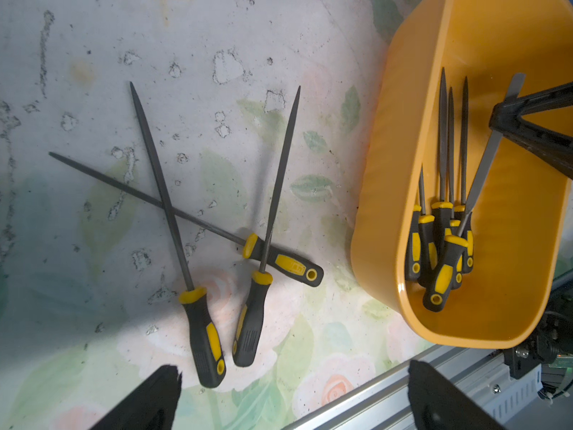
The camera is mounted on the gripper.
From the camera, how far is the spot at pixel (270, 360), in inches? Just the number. 6.9
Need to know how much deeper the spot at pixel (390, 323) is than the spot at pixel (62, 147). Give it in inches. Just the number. 3.0
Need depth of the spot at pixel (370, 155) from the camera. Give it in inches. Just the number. 7.4
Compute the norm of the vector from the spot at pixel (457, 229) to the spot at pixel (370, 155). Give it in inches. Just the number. 4.1
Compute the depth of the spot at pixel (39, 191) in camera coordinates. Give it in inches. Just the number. 5.2
